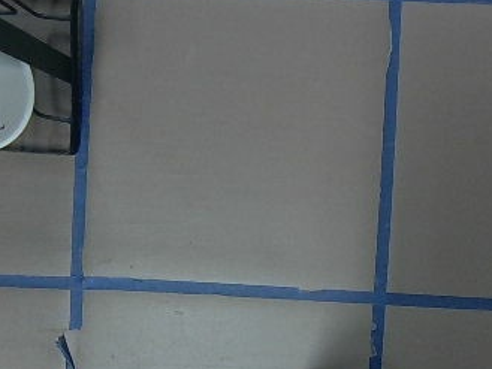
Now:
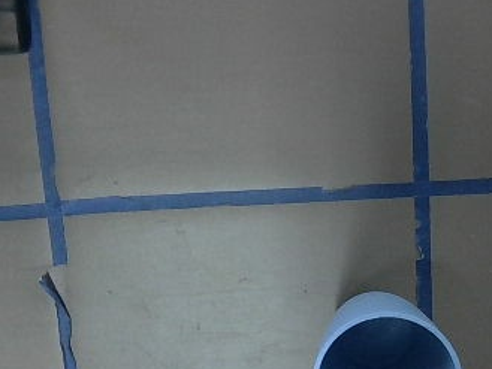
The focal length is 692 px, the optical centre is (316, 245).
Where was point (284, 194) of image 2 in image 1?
[263, 293]
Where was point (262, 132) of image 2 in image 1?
[252, 244]
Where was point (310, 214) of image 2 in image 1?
[281, 310]
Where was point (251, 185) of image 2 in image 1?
[239, 283]
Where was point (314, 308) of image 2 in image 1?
out of view
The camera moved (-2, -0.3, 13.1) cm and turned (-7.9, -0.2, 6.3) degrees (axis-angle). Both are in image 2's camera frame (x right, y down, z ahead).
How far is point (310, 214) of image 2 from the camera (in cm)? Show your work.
Same point in image 1: (281, 310)
Lens distortion: small
Without the rotation = (281, 310) rotated by (7.9, 0.2, -6.3) degrees = (286, 218)
Parallax in x = 286 - 310 = -24 px
Pixels from centre = 286 - 316 = -30 px
Depth = (focal length × move right - pixels from centre × move ahead) / parallax = (692 × (-2) - (-30) × 13.1) / (-24) = (-1384 - (-393)) / (-24) = -991 / (-24) = 41.3 cm
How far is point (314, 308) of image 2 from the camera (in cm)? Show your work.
Same point in image 1: out of view, so can't triangulate
Depth by eye ≈ 43.0 cm
